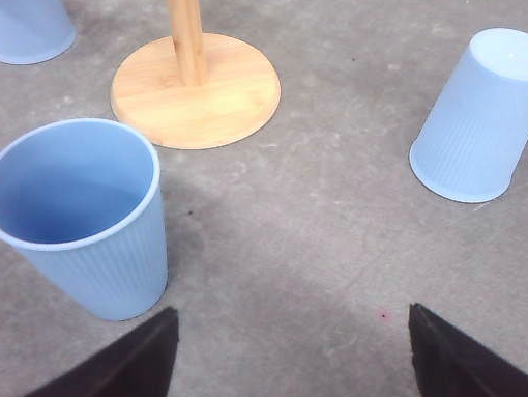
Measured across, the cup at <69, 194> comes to 10.6 cm.
